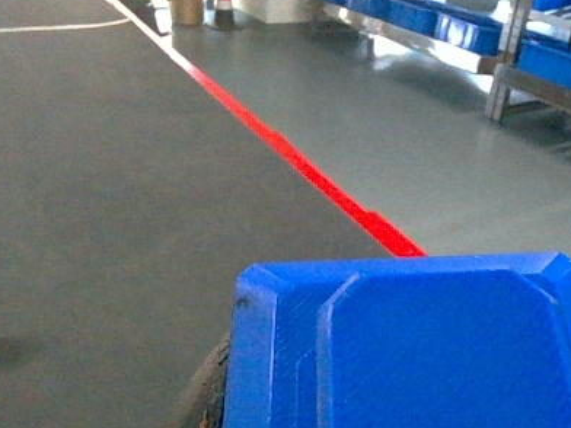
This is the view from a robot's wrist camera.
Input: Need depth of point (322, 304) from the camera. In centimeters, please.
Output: Estimated at 6.9 cm.
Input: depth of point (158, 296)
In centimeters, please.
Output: Close to 56.1 cm.
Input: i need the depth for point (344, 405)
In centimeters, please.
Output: Roughly 6.3 cm from the viewpoint.
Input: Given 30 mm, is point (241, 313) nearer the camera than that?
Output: No.
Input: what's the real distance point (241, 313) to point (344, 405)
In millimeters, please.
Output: ~19 mm
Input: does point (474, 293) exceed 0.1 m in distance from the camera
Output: No.
